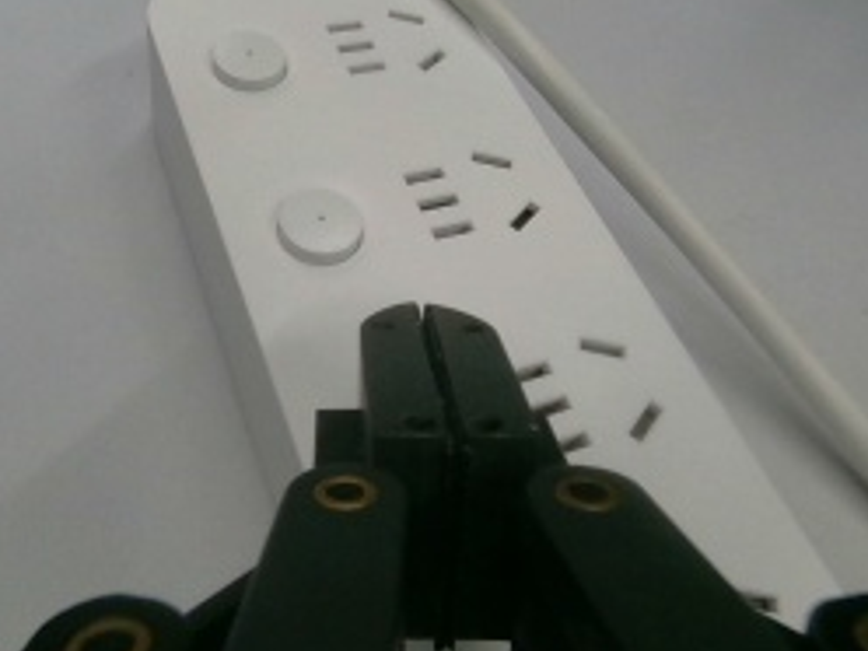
Does the round button at (x=320, y=222) fit in 3.2 cm of space side to side? Answer yes or no.
yes
How far apart, point to point, are the round button at (x=320, y=222) and the power strip at (x=376, y=190), in centimeters?
1.4 cm
